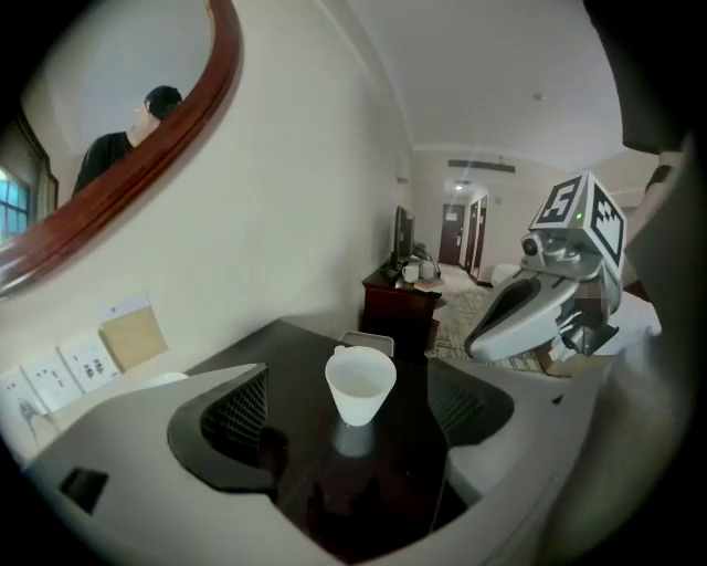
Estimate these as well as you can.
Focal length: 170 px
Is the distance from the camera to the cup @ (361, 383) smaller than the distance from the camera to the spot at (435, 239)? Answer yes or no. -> yes
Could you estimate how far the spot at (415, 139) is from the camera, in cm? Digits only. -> 270.1
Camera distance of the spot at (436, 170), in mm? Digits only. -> 2974
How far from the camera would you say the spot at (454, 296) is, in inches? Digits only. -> 105.0
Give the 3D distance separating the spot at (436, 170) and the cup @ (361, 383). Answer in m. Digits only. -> 4.145
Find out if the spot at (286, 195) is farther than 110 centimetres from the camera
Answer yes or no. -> no
